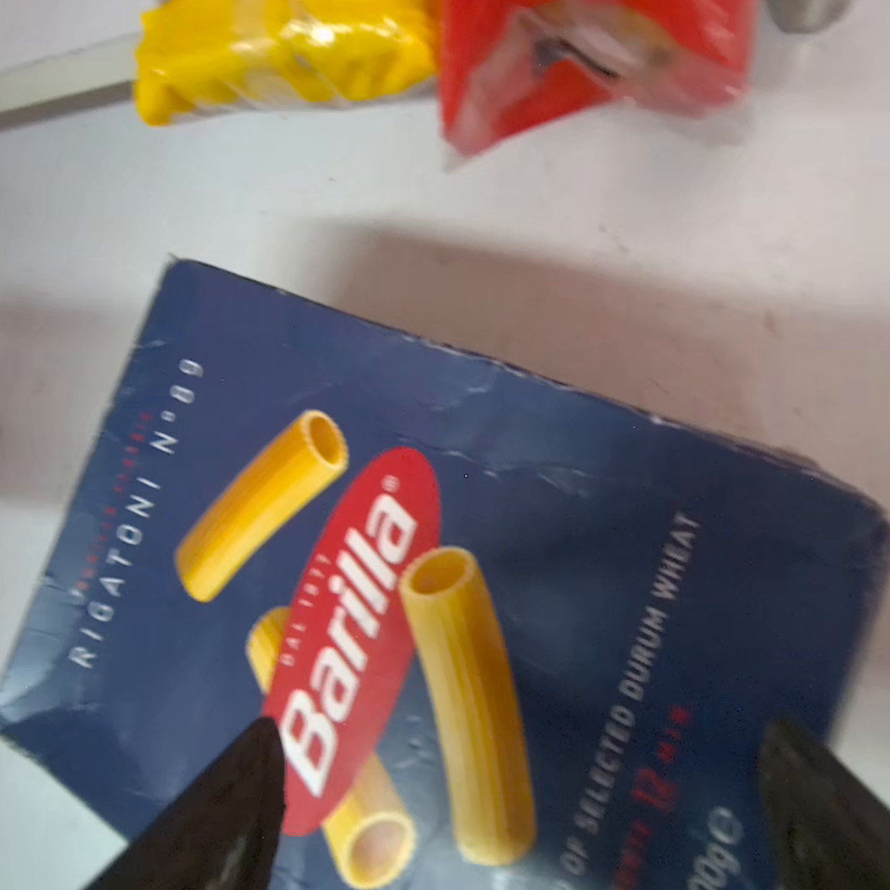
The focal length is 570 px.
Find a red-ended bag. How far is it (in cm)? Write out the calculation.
Location: (592, 12)
Opposite edges: (442, 37), (752, 37)
Size in pixels = 752 - 442 = 310 px
Real size ~ 6.4 cm
Distance = focal length * real size / size in pixels = 570 * 6.4 / 310 = 11.8 cm
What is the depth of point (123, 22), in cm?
19.7
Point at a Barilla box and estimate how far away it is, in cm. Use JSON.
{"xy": [520, 591], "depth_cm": 12.3}
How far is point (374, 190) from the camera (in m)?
0.23
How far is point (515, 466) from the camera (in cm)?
12.7
